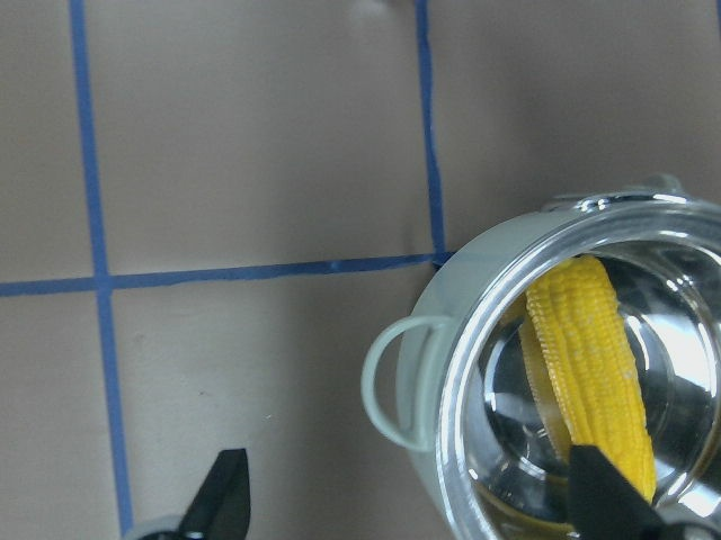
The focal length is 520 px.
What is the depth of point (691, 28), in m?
0.400
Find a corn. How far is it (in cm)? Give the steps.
Position in the image: (579, 362)
Edges: (535, 401), (635, 372)
Span in pixels = √((635 − 535)² + (401 − 372)²) = 104 px
Real span ≈ 6.7 cm
Depth = focal length × real span ÷ span in pixels = 520 × 6.7 ÷ 104 = 33.5 cm
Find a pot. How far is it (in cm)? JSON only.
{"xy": [519, 497], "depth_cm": 35.2}
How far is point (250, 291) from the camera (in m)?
0.395
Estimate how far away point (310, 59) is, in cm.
38.4
